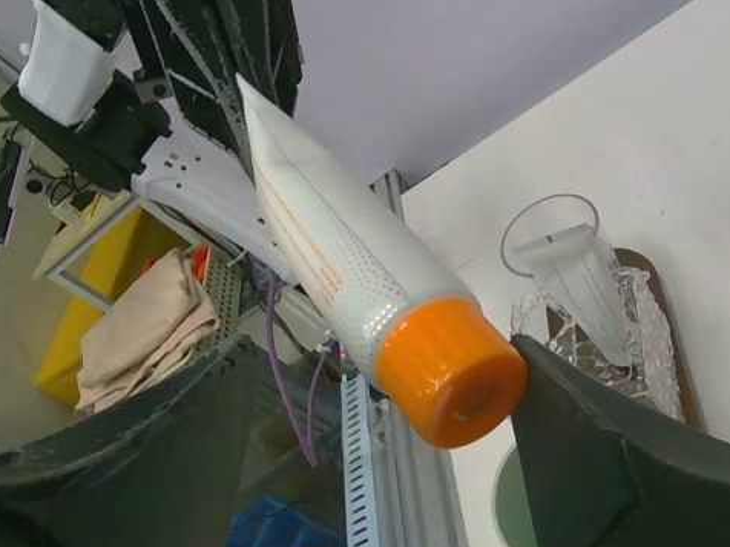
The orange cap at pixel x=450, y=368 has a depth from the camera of 117 mm.
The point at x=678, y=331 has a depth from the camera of 476 mm.
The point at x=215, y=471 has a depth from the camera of 110 mm.
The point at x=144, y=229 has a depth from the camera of 2766 mm.
